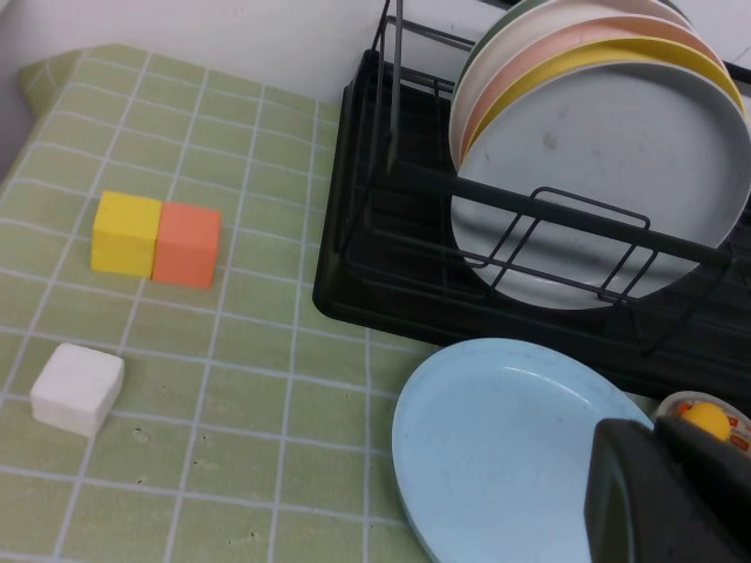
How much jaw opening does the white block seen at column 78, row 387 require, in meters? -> 0.039 m
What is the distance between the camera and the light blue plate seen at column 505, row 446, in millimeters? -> 454 mm
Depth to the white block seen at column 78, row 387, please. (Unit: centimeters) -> 37.1 cm
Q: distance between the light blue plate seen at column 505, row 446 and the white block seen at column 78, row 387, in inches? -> 10.1 in
